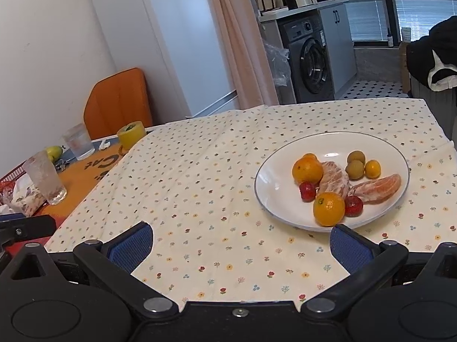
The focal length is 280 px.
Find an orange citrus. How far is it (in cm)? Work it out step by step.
Pixel: (328, 206)
Endpoints: (312, 209), (345, 209)
Apparent size = 345 − 312 = 33 px
Actual size ≈ 3.7 cm
Distance = focal length × actual size / apparent size = 280 × 3.7 / 33 = 31.4 cm
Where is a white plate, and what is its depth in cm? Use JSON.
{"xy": [276, 189], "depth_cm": 38.2}
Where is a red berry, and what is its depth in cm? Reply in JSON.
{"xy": [354, 204], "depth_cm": 30.3}
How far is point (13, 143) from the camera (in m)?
1.038
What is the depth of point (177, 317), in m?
0.053
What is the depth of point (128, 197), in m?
0.501
